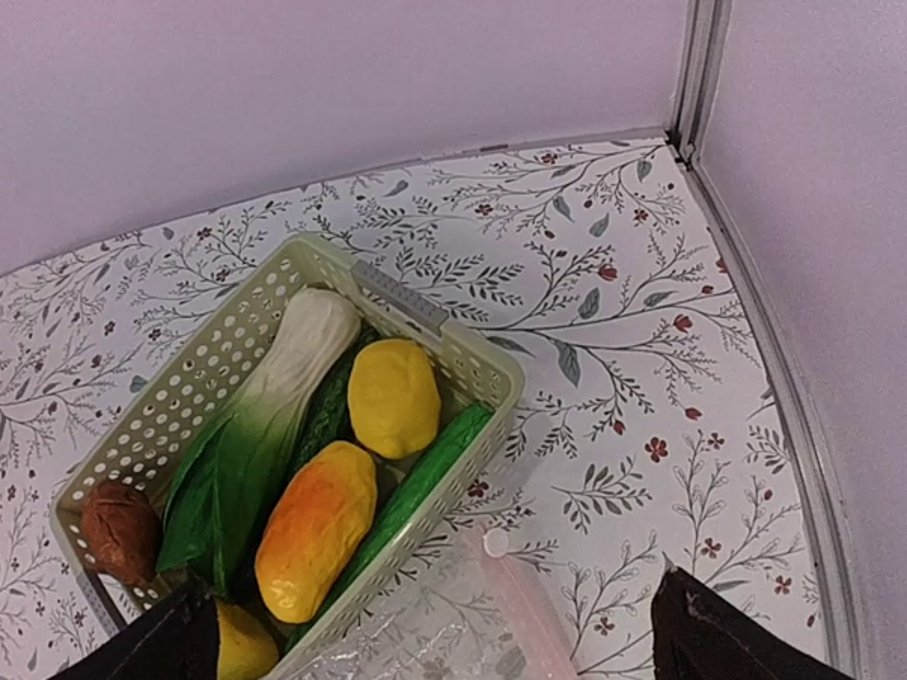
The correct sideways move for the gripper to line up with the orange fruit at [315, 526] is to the left.
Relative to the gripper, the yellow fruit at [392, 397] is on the left.
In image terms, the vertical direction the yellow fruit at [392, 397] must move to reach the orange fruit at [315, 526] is down.
